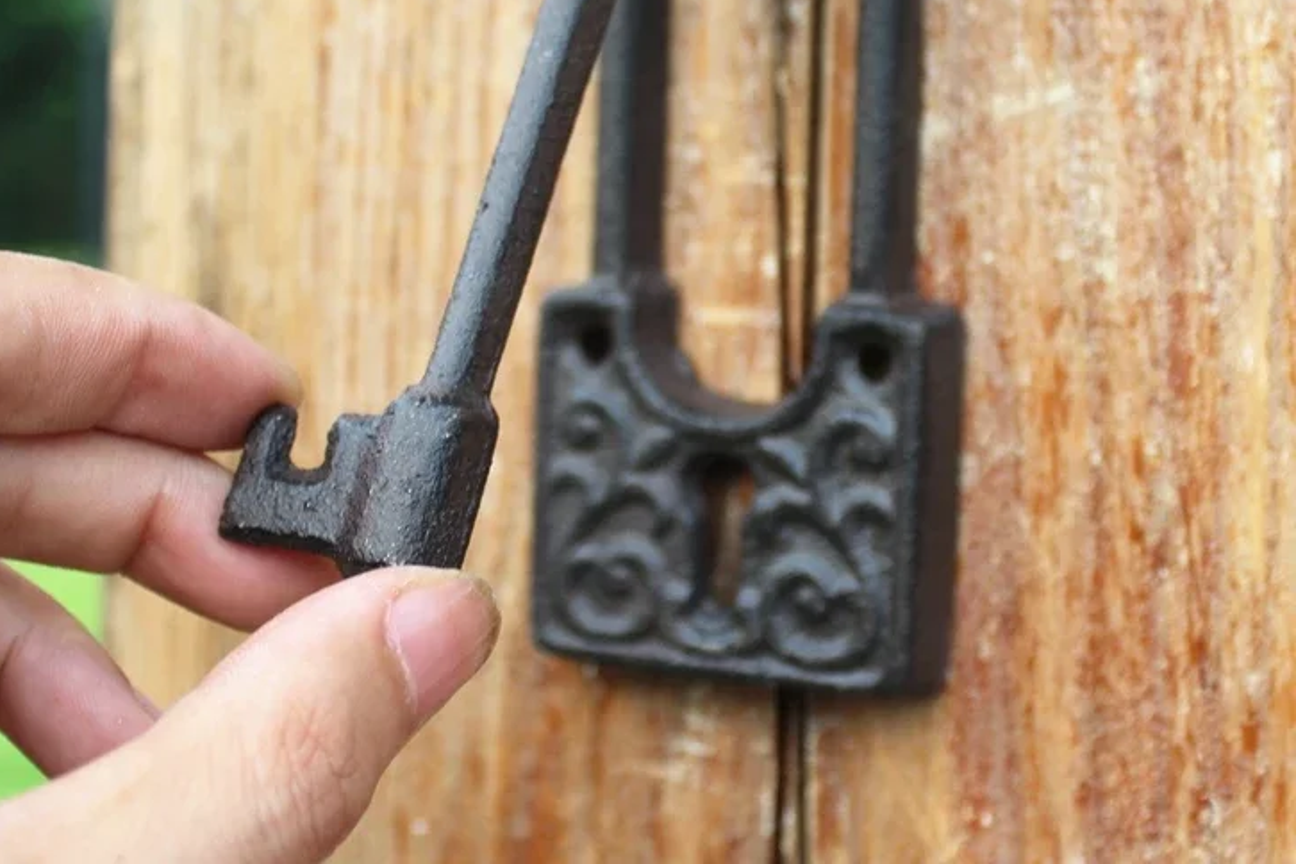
Question: how long is the keyhole located at 725,523 actually, not in the image
Answer in cm.
Answer: 2.4 centimetres

Question: How far away does the keyhole located at 725,523 sit from the point where this was shot? Answer in cm.
Answer: 43.6 centimetres

Question: Calculate the distance from the keyhole located at 725,523 to the cast iron padlock located at 797,450. Answer in cm.
Answer: 2.0 centimetres

